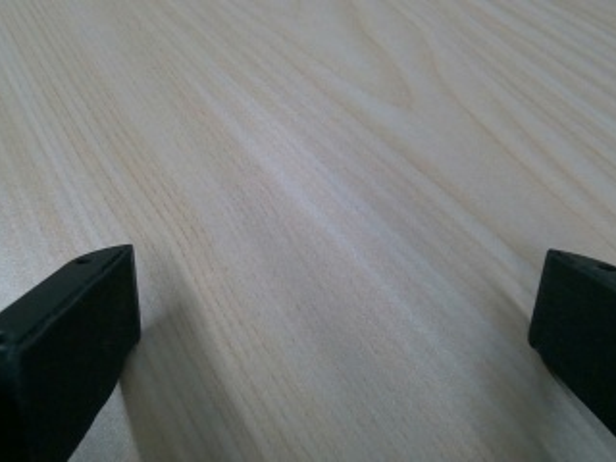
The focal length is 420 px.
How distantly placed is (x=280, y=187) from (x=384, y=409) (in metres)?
0.061

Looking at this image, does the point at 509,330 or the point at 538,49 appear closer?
the point at 509,330

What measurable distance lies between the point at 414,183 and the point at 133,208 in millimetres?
78

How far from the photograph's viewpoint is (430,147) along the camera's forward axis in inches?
4.90

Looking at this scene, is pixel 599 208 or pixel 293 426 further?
pixel 599 208

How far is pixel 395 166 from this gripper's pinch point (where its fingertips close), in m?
0.033

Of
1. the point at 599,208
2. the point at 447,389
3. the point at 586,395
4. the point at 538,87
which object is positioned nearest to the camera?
the point at 586,395

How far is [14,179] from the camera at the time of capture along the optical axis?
0.115m

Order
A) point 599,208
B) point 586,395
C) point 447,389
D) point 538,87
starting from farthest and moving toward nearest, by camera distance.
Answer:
point 538,87 → point 599,208 → point 447,389 → point 586,395

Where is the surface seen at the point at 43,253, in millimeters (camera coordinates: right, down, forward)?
(-68, 6, 105)

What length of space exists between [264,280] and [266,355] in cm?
1.8

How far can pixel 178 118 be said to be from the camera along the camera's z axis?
12.7 cm

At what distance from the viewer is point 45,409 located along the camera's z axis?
5.4 cm

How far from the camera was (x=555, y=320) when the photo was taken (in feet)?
0.262

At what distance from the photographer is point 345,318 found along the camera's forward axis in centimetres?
10.0

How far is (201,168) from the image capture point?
0.389 feet

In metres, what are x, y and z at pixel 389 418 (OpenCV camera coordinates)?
(0.017, 0.040, 0.090)

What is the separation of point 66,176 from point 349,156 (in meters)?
0.081

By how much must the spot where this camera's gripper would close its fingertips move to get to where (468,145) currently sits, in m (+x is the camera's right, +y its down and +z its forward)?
(0.043, -0.032, 0.012)

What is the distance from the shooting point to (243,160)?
4.72 inches

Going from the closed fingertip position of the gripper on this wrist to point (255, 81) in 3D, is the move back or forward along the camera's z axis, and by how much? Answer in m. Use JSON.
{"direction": "forward", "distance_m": 0.022}

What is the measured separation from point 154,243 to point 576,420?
0.346 feet

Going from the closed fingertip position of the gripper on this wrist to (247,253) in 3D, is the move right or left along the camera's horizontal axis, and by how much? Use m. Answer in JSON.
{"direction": "left", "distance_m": 0.020}

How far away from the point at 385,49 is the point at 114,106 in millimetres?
91

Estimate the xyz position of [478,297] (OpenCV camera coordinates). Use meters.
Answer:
(0.041, 0.016, 0.103)

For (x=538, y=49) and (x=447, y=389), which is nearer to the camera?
(x=447, y=389)

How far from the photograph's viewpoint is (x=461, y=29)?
0.149 meters
